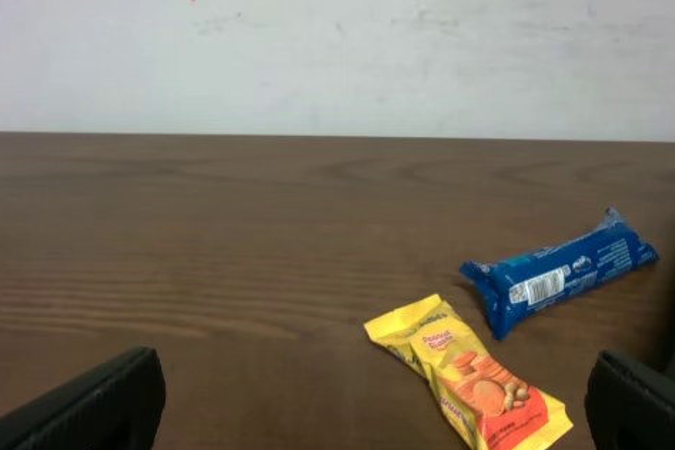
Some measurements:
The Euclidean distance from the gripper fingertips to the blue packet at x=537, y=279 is 9.7 inches.
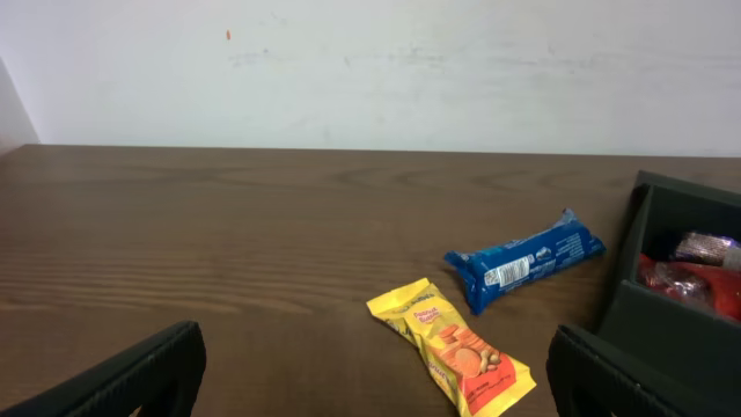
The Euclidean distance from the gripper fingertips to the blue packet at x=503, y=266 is 9.9 inches.
